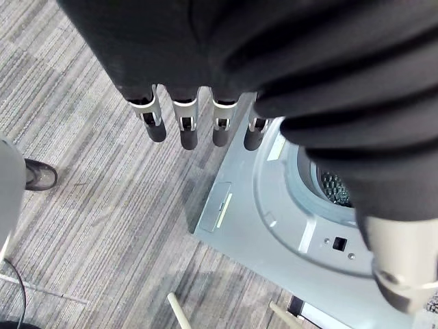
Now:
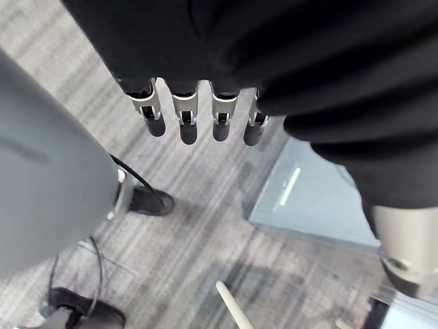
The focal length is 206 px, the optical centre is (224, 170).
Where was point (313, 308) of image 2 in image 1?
[252, 297]
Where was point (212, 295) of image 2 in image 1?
[164, 305]
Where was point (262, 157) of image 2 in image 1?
[203, 174]
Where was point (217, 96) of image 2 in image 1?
on the gripper
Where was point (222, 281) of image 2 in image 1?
[173, 292]
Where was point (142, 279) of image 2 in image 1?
[93, 306]
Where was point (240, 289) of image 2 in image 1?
[190, 295]
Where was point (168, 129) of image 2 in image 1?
[106, 156]
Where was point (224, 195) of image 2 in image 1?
[170, 214]
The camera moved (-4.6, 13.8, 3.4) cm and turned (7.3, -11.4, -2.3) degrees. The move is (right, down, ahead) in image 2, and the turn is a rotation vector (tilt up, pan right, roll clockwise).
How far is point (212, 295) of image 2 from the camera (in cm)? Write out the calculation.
Same point in image 1: (164, 305)
Lens distortion: small
Corrected for the turn = (164, 305) rotated by (-7.3, 11.4, 2.3) degrees = (197, 337)
Parallax in y = 337 - 295 = 42 px
Pixels from centre = 337 - 170 = 167 px
Depth = (focal length · move down - pixels from centre · move ahead) / parallax = (206 · 13.8 - 167 · 3.4) / 42 = (2842.8 - 567.8) / 42 = 2275 / 42 = 54.2 cm
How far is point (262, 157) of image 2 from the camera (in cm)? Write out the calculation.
Same point in image 1: (203, 174)
Lens distortion: small
Corrected for the turn = (203, 174) rotated by (-7.3, 11.4, 2.3) degrees = (243, 201)
Parallax in y = 201 - 157 = 44 px
Pixels from centre = 201 - 170 = 31 px
Depth = (focal length · move down - pixels from centre · move ahead) / parallax = (206 · 13.8 - 31 · 3.4) / 44 = (2842.8 - 105.4) / 44 = 2737.4 / 44 = 62.2 cm
